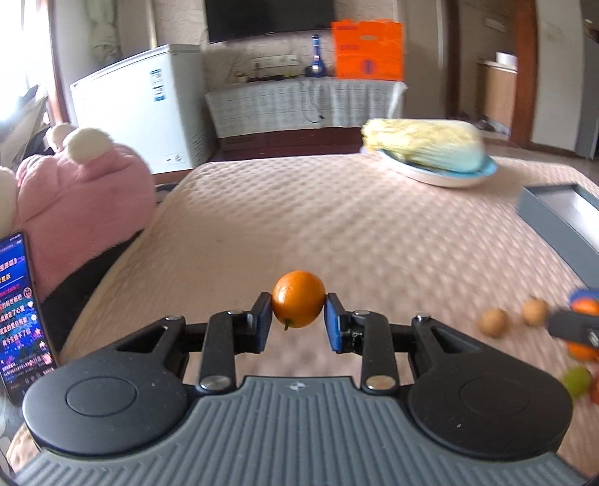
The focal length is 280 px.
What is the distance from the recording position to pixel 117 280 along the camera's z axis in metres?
0.252

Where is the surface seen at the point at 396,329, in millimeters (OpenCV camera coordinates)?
(37, 36, 96)

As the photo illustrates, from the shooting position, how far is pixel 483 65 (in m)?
2.336

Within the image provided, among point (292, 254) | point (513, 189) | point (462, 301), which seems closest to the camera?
point (462, 301)

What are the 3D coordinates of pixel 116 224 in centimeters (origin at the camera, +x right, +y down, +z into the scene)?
(-19.4, -1.1, 25.3)

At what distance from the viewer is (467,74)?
8.278 ft

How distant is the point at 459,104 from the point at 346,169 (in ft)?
11.039

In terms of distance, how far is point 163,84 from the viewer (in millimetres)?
1280

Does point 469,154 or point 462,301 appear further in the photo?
point 469,154

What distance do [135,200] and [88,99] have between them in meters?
1.733

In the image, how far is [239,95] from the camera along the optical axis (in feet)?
5.034

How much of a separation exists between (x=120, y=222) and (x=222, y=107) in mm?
1561

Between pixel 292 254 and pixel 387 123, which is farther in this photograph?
pixel 387 123

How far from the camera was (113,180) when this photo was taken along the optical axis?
0.259m

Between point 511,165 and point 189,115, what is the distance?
65.27 inches

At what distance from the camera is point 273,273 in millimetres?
253

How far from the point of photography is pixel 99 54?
4.732 feet

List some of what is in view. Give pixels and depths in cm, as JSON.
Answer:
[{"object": "small smooth orange fruit", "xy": [298, 304], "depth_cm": 13.8}]
